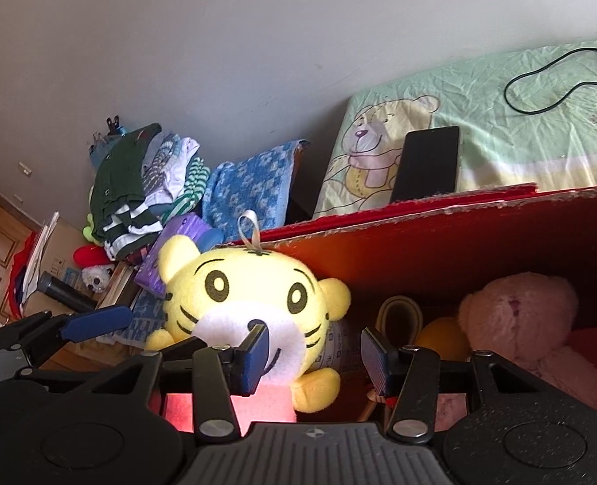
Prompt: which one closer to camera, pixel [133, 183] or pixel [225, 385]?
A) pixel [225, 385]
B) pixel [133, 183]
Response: A

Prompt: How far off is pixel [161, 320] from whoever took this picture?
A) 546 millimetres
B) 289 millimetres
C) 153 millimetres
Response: A

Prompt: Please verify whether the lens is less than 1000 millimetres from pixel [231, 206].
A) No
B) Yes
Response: B

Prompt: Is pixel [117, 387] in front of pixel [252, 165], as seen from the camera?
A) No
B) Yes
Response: B

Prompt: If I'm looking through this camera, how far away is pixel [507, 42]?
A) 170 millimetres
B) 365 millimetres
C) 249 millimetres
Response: B

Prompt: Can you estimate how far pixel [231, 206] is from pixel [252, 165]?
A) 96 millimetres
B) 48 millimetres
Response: A

